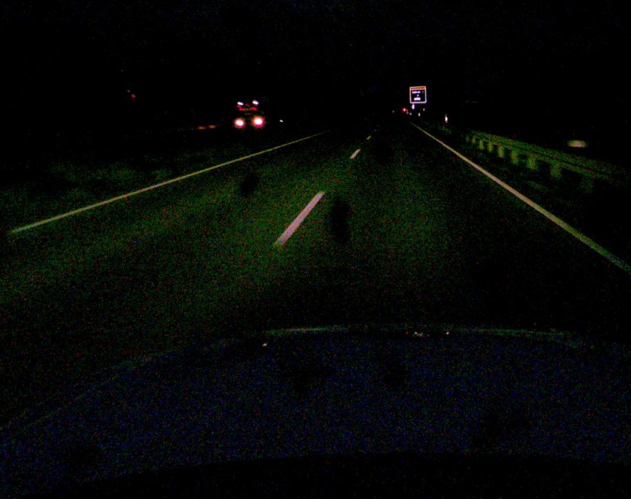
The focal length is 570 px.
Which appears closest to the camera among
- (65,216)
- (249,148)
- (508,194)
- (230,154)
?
(65,216)

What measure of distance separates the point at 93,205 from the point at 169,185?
102 inches

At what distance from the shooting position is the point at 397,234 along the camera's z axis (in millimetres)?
7157

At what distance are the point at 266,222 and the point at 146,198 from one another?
354cm

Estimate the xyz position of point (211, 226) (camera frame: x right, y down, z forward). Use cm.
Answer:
(-139, -32, 802)

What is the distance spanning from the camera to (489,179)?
11867 mm

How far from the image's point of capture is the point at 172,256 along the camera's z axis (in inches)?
257

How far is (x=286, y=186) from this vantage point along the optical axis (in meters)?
12.0

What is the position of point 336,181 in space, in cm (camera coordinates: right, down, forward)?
(45, -146, 1264)

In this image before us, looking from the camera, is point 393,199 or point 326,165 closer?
point 393,199

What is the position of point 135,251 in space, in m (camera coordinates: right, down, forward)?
(-1.97, -0.02, 6.79)

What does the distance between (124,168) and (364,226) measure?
8166 mm

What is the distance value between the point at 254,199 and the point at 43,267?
4406mm

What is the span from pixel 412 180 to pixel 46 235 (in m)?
7.11

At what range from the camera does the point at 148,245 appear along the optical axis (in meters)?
6.99

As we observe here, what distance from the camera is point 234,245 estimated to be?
22.8 feet

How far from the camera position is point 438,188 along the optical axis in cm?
1081

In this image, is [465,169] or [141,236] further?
[465,169]

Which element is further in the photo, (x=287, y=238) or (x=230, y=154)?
(x=230, y=154)

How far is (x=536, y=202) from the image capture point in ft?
29.2

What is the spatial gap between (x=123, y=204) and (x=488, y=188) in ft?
21.6

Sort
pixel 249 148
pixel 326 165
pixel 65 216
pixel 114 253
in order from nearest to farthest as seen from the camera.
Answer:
pixel 114 253 → pixel 65 216 → pixel 326 165 → pixel 249 148

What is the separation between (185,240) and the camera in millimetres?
7246
